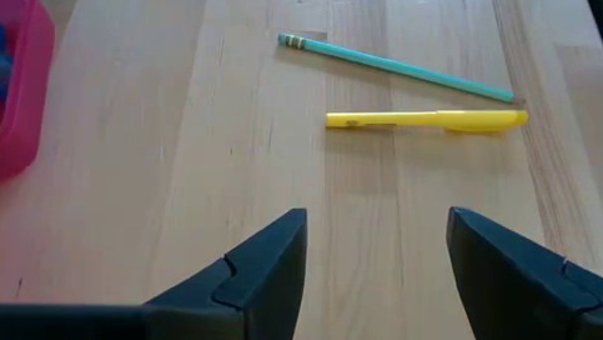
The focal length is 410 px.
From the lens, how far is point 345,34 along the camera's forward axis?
30.3cm

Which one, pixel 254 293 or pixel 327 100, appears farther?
pixel 327 100

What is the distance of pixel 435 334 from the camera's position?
0.234 m

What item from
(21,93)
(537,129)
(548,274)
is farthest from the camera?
(537,129)

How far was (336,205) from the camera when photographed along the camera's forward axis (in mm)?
254

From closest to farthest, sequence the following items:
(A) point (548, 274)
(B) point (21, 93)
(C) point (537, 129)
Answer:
(A) point (548, 274), (B) point (21, 93), (C) point (537, 129)

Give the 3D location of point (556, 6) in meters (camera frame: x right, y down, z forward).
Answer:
(0.223, -0.142, 0.332)

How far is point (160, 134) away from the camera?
26.4 cm

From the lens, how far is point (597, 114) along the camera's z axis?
29.0cm

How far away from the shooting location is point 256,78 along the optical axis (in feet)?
0.929

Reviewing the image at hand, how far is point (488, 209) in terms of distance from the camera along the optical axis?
0.256m

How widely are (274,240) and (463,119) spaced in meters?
0.220

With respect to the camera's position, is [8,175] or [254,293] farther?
[8,175]

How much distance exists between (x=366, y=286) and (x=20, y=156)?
215 mm

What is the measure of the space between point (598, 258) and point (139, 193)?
29.3 cm

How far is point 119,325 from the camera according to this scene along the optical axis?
38 mm

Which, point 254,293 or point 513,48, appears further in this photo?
point 513,48

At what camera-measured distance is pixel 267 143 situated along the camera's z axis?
0.869ft

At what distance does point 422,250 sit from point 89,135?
22.1cm

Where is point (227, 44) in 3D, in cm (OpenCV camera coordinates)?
(-5.3, -9.1, 29.3)

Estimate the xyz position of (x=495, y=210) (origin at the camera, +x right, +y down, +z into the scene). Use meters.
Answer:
(0.127, 0.026, 0.256)

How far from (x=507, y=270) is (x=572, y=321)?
0.017m

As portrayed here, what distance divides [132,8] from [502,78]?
0.282m
